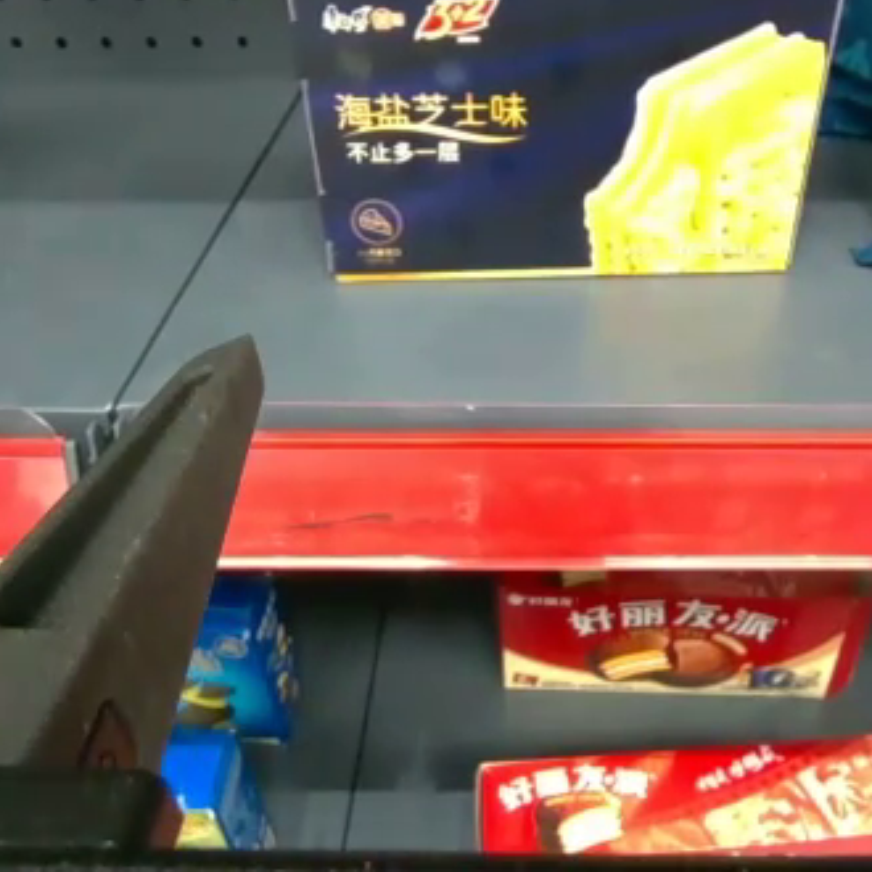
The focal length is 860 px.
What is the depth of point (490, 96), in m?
0.265
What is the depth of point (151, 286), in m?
0.306
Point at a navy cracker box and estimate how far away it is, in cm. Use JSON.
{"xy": [561, 80], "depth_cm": 26.5}
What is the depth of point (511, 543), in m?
0.251
